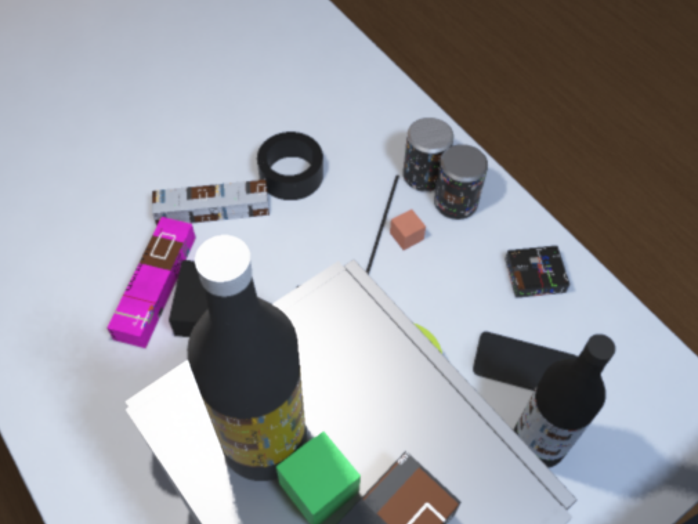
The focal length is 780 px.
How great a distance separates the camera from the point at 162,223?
1205mm

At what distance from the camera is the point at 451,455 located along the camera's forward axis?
27.09 inches

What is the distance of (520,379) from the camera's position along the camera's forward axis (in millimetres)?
1112

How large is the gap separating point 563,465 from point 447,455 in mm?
434

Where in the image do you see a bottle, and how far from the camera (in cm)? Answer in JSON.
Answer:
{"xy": [566, 401], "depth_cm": 88.6}

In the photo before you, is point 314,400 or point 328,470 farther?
point 314,400

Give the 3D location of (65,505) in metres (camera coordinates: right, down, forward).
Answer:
(-0.365, 0.313, 1.023)

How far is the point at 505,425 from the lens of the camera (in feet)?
2.31

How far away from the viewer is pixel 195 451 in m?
0.69

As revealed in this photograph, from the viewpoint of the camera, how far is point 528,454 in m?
0.69

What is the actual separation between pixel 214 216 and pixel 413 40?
63.12 inches

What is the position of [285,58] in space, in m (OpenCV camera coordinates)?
(-0.120, -0.382, 1.454)

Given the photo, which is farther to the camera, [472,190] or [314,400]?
[472,190]

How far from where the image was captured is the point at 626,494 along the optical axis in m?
1.04

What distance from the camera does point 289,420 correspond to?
588 millimetres

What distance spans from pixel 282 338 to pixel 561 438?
0.56 meters

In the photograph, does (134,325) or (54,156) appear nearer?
(134,325)

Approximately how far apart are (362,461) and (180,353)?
52.1cm

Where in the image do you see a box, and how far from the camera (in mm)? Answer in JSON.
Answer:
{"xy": [151, 284], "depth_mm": 1148}
